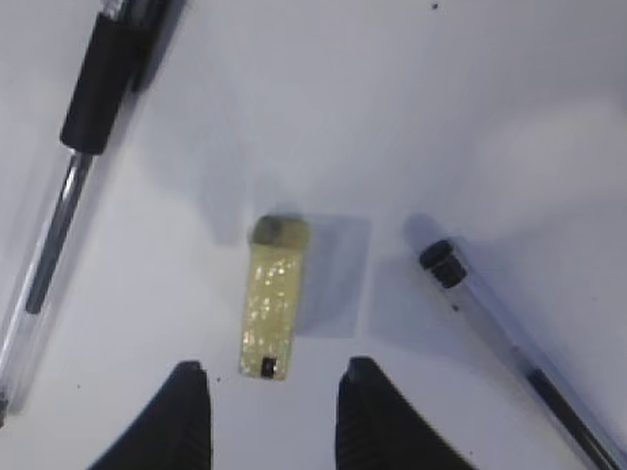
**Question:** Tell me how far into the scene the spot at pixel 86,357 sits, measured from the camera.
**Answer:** That's 0.175 m.

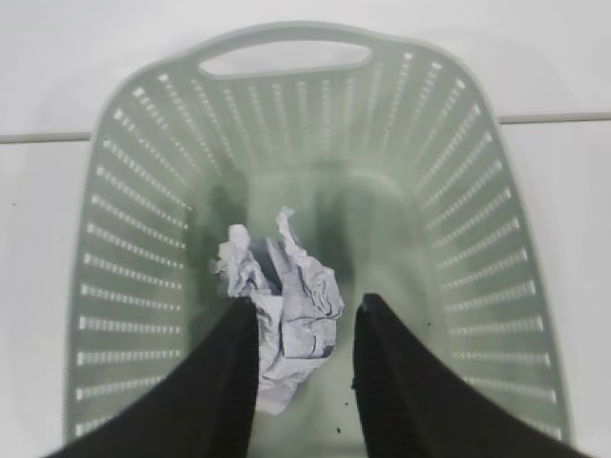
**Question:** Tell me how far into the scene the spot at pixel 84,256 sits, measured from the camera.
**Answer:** That's 0.166 m.

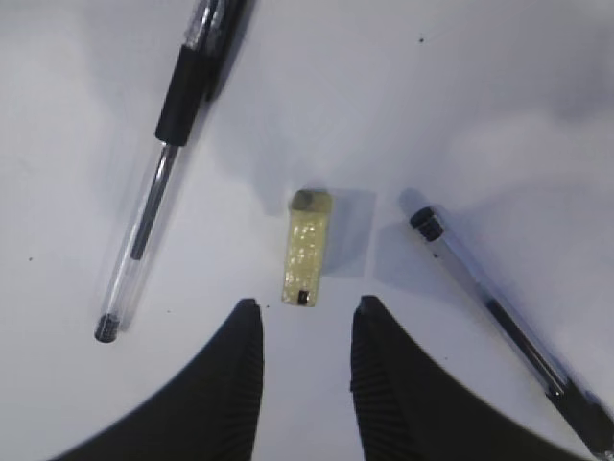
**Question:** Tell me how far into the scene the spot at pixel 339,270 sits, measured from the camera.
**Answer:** That's 0.167 m.

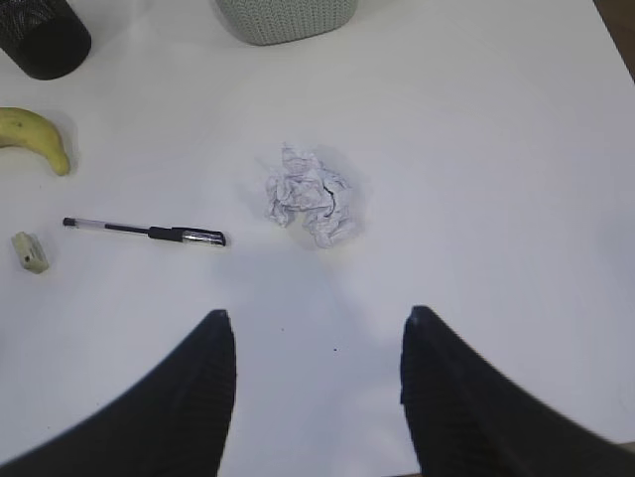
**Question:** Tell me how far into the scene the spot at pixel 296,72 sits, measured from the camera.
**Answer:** That's 0.479 m.

